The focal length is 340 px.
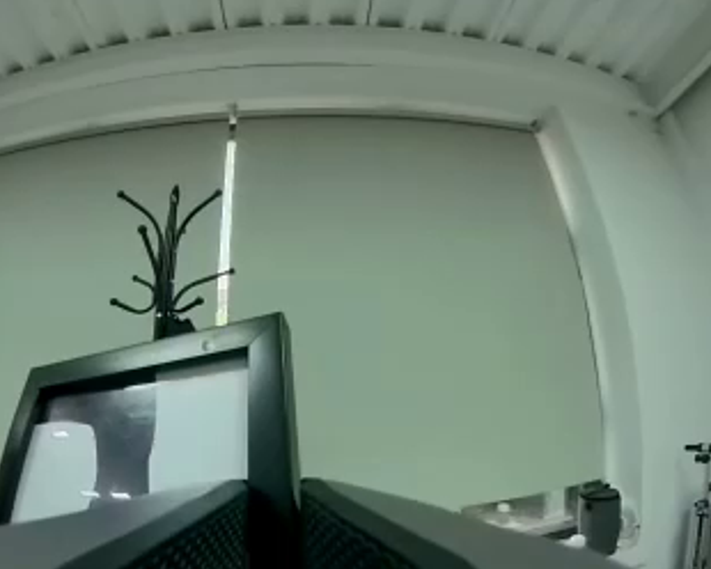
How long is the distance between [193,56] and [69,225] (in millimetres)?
1059

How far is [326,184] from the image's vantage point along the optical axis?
159.2cm

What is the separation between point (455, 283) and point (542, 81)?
50.20 inches

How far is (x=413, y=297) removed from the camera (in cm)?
147.6

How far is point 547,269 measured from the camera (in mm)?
1639

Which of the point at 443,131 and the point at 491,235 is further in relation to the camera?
the point at 443,131

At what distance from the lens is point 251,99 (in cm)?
160.2

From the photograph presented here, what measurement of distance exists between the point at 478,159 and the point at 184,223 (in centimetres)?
151.3

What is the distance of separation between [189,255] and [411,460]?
4.109 ft

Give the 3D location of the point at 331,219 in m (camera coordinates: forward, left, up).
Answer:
(1.536, 0.102, 0.292)

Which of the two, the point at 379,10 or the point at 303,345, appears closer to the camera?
the point at 303,345

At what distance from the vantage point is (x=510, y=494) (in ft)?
4.21

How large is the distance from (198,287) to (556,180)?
75.81 inches

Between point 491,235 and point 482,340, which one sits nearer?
point 482,340

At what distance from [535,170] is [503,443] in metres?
1.40

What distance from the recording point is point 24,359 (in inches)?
42.77

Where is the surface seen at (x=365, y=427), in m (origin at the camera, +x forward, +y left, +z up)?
(1.274, -0.053, -0.547)

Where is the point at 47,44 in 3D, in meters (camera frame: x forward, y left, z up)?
(1.206, 1.578, 1.384)

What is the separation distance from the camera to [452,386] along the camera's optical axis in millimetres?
1382

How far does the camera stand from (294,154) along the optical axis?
5.324 feet

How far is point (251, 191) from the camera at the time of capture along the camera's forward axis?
152.2 cm
